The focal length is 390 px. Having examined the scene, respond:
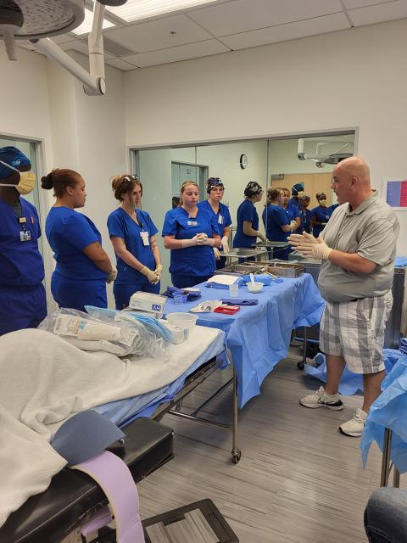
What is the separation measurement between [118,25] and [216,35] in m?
0.84

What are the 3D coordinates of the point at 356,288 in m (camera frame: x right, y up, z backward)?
(0.84, -0.09, -2.13)

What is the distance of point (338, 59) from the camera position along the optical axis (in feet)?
11.0

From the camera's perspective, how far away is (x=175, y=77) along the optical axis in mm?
4086

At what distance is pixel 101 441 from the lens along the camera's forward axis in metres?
0.84

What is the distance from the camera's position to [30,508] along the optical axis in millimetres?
727

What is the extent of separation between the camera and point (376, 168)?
334cm

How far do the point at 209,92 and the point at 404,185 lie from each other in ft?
6.84

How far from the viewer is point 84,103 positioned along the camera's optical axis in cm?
394

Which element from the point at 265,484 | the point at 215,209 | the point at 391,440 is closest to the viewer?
the point at 391,440

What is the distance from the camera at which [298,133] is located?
11.8 ft

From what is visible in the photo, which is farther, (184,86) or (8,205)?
(184,86)

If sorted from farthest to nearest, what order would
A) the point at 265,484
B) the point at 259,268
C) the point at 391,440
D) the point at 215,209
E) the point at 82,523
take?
the point at 215,209
the point at 259,268
the point at 265,484
the point at 391,440
the point at 82,523

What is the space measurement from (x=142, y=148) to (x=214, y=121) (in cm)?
98

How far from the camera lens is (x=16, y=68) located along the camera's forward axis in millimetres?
3578

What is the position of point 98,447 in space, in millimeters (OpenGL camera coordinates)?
(-224, -376, -827)

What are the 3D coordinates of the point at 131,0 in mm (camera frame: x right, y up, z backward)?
(-525, 1985, -2834)

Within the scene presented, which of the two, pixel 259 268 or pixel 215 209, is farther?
pixel 215 209

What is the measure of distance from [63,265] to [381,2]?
2931 millimetres

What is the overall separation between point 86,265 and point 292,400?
1595 millimetres

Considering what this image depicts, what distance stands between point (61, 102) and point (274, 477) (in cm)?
381

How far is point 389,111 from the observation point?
3.23 m

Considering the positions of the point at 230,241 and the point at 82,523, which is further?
the point at 230,241
